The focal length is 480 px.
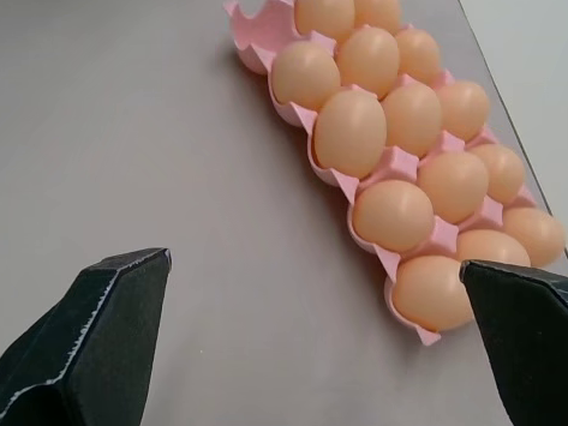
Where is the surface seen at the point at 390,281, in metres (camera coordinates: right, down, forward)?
(0.055, 0.035, 0.240)

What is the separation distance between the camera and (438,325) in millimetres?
232

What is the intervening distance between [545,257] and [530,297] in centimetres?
23.7

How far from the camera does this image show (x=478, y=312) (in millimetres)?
98

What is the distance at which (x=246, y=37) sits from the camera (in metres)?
0.308

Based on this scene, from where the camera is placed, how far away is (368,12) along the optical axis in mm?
319

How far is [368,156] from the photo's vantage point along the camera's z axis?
10.06 inches

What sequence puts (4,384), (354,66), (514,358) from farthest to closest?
(354,66) > (514,358) > (4,384)

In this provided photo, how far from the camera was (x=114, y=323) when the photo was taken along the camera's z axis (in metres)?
0.070

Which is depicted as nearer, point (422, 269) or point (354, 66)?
point (422, 269)

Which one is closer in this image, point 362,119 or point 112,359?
point 112,359

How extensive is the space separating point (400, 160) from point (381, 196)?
3.7cm

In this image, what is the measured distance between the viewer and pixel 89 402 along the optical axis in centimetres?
6.1

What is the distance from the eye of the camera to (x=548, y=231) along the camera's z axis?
0.280 m

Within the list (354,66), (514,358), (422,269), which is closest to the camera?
(514,358)

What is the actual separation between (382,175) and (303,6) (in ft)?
0.411

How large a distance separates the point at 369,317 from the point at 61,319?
0.206 meters

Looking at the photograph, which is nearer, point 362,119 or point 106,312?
point 106,312

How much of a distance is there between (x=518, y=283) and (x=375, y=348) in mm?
170

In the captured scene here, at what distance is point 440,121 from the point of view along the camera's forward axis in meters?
0.292

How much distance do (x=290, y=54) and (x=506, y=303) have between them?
217 millimetres

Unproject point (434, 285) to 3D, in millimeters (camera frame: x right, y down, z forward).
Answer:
(75, 36, 233)

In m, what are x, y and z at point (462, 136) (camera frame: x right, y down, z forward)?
(0.116, -0.050, 0.309)
